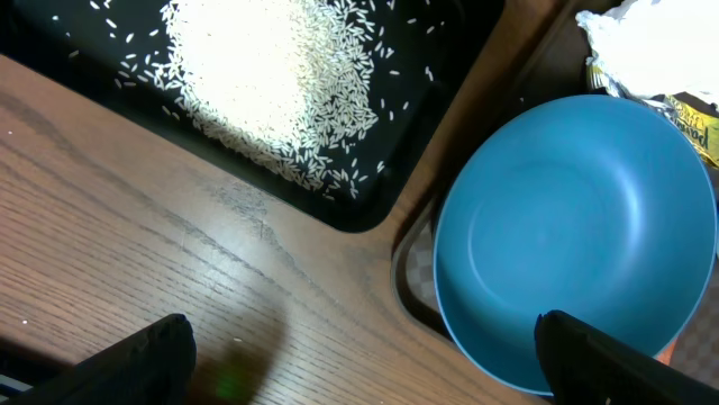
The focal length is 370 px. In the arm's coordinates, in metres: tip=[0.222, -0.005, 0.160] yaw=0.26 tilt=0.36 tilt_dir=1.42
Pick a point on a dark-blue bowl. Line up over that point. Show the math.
Dark-blue bowl: at (578, 226)
Where the gripper would land: (326, 225)
Offset right in the picture: about 0.197 m
Offset up in the picture: about -0.007 m
Picture right, in the arm's axes = (cos(yaw), sin(yaw)) = (cos(0.26), sin(0.26)) = (0.966, 0.257)
Picture up, in the arm's axes = (-sin(yaw), cos(yaw)) = (-0.257, 0.966)
Move = offset right * picture right + offset up * picture up = 0.197 * (0.966, 0.257) + (-0.007) * (-0.257, 0.966) = (0.192, 0.044) m
Goal = tip + move = (0.222, -0.005) + (0.192, 0.044) = (0.414, 0.039) m
Length of the move = sqrt(0.192^2 + 0.044^2) = 0.197 m
Already lined up (within 0.02 m)? 0.197 >= 0.02, so no
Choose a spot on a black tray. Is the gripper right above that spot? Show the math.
Black tray: at (36, 43)
Where the gripper would land: (326, 225)
Offset right in the picture: about -0.177 m
Offset up in the picture: about 0.113 m
Picture right, in the arm's axes = (cos(yaw), sin(yaw)) = (cos(0.26), sin(0.26)) = (0.966, 0.257)
Picture up, in the arm's axes = (-sin(yaw), cos(yaw)) = (-0.257, 0.966)
Move = offset right * picture right + offset up * picture up = -0.177 * (0.966, 0.257) + 0.113 * (-0.257, 0.966) = (-0.200, 0.064) m
Goal = tip + move = (0.222, -0.005) + (-0.200, 0.064) = (0.022, 0.059) m
Length of the move = sqrt((-0.200)^2 + 0.064^2) = 0.210 m
Lined up (within 0.02 m)? 0.210 >= 0.02, so no
